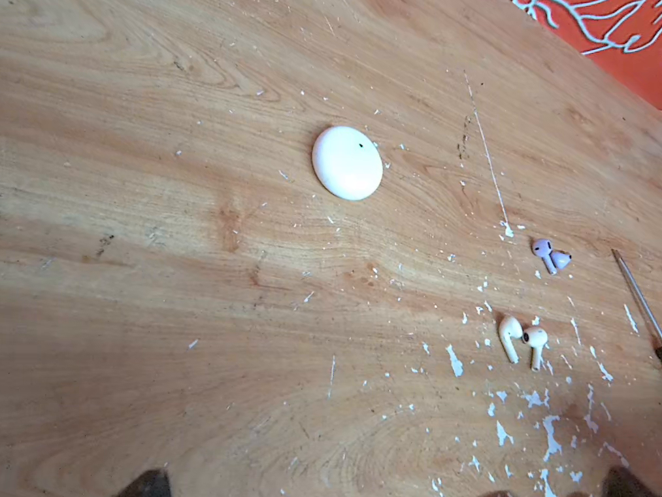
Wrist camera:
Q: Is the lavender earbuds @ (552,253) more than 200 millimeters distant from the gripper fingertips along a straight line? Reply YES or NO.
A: YES
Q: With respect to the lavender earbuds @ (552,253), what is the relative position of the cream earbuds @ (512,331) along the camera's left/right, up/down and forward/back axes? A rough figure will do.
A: left: 60 millimeters; down: 52 millimeters; back: 78 millimeters
